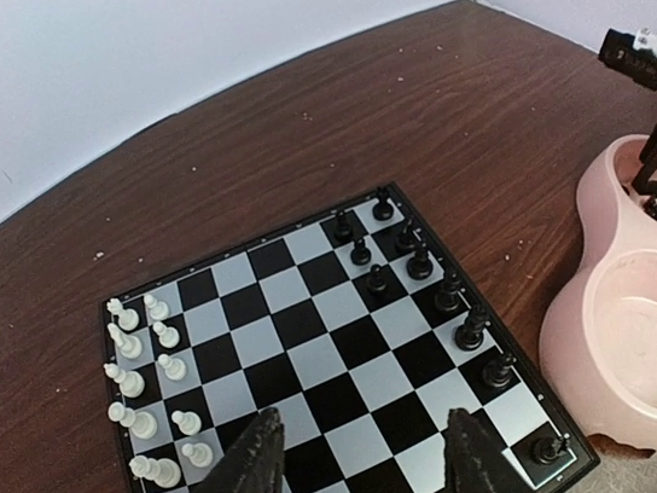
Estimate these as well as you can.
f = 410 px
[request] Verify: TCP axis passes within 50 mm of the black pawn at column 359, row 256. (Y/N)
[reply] N
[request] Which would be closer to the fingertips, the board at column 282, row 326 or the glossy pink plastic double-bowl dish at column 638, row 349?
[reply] Between the board at column 282, row 326 and the glossy pink plastic double-bowl dish at column 638, row 349, the end effector is closest to the board.
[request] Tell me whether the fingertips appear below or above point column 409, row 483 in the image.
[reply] In the image, the fingertips are above point column 409, row 483.
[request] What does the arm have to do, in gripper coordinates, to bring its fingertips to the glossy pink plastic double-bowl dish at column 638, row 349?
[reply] In the tool frame, the offset from the fingertips to the glossy pink plastic double-bowl dish at column 638, row 349 is 204 mm to the right, 104 mm down and 122 mm forward.
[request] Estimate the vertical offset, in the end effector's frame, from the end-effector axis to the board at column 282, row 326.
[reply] The up/down offset of the board at column 282, row 326 from the tool axis, in the gripper's frame, is 96 mm down.
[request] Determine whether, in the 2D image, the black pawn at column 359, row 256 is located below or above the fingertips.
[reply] The black pawn at column 359, row 256 appears above the fingertips in the 2D image.
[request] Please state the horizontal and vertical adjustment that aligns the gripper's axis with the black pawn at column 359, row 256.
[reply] Aligning the claw with the black pawn at column 359, row 256 in the tool frame takes 5 mm to the left and 65 mm down.
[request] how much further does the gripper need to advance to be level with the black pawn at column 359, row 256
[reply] Along the gripper's pointing direction, the black pawn at column 359, row 256 lies ahead of the fingertips by 201 mm.
